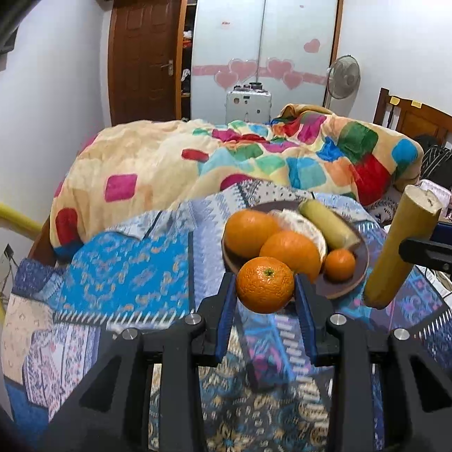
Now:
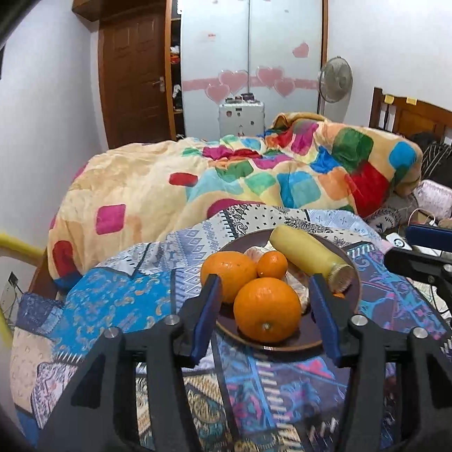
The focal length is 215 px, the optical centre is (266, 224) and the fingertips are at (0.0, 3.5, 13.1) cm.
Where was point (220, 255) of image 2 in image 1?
[246, 213]
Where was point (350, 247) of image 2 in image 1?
[357, 223]
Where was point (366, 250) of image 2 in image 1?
[371, 227]
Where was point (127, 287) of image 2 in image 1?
[143, 245]
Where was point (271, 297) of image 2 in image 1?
[298, 243]
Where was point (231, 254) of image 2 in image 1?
[255, 213]
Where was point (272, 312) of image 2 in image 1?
[298, 256]
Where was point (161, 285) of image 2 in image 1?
[179, 244]
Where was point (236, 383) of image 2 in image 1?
[256, 335]
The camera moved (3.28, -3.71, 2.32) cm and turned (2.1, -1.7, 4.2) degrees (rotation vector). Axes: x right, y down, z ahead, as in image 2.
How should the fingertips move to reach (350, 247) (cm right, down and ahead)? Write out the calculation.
In image 1: (357, 223)
Lens distortion: too large to triangulate
Depth ≈ 32.1 cm
Right of the camera ≈ 13.3 cm
Down from the camera ≈ 3.6 cm
From the fingertips = (right, down, depth) - fingertips = (13.3, 3.6, 32.1) - (0.0, 3.5, 13.1) = (13.3, 0.1, 19.0) cm
If I closed now, would that point be between the fingertips? no
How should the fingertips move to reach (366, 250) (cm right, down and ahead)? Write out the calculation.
In image 1: (371, 227)
Lens distortion: too large to triangulate
Depth ≈ 31.4 cm
Right of the camera ≈ 15.9 cm
Down from the camera ≈ 4.2 cm
From the fingertips = (right, down, depth) - fingertips = (15.9, 4.2, 31.4) - (0.0, 3.5, 13.1) = (15.9, 0.7, 18.3) cm
If I closed now, would that point be between the fingertips? no
